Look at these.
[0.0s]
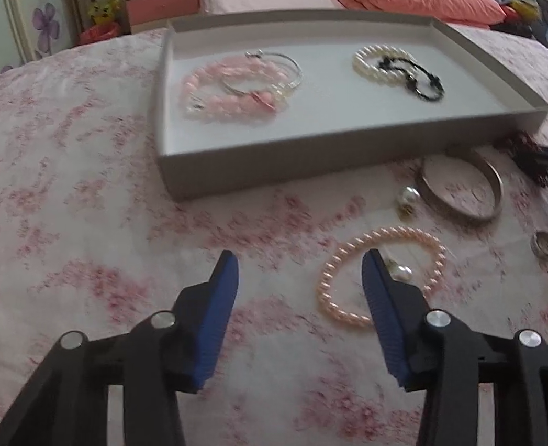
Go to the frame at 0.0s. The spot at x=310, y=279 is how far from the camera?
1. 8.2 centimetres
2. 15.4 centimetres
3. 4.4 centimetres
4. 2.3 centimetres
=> 2
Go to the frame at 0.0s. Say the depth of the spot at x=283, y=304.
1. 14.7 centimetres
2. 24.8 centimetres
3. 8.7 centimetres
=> 1
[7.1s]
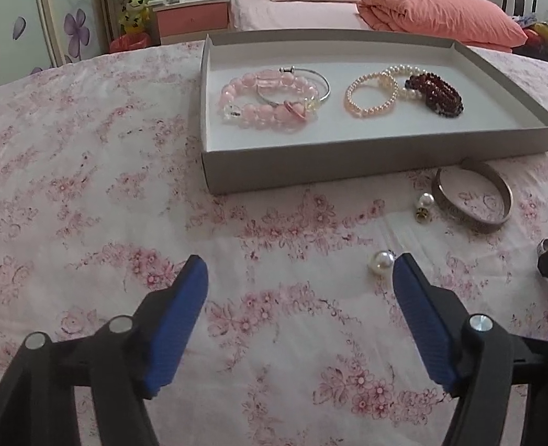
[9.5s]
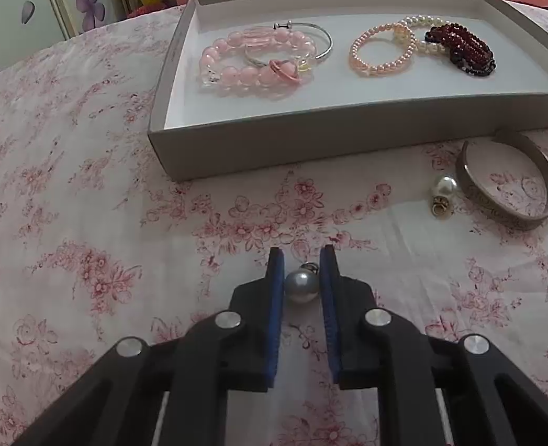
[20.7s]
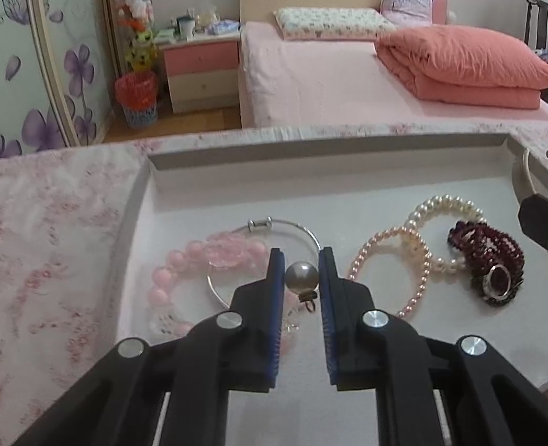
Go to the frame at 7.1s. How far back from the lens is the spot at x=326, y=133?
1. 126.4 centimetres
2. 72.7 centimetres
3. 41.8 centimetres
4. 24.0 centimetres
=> 4
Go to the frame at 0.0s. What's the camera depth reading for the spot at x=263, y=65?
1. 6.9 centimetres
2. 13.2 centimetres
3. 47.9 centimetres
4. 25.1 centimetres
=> 4
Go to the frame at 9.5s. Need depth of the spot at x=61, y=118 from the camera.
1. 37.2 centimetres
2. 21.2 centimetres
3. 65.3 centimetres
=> 2
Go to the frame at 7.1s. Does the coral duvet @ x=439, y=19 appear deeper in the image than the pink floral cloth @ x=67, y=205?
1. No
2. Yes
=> 2
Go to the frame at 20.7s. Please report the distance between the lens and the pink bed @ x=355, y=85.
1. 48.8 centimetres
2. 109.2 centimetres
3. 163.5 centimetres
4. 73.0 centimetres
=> 2
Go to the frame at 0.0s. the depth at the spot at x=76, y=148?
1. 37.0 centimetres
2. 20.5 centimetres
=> 2
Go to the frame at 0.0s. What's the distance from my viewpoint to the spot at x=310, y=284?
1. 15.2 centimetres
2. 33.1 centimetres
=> 1
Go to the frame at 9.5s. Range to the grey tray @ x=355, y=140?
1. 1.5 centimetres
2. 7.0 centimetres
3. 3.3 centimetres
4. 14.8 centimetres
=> 4
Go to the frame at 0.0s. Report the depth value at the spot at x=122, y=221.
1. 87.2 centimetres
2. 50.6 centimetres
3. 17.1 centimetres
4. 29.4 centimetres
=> 3
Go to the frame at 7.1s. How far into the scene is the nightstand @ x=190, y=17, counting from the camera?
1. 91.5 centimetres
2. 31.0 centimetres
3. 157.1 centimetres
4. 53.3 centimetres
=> 3
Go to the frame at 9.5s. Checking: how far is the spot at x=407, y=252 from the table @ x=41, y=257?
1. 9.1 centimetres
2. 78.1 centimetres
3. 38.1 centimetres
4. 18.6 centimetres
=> 4
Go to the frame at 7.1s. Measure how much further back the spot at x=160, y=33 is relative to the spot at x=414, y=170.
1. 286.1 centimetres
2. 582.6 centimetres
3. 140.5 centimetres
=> 3
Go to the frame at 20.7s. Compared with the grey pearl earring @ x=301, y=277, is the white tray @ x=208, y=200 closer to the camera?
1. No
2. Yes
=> 1
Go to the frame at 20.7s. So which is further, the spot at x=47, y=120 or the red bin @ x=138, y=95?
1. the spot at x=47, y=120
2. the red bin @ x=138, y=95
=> 2
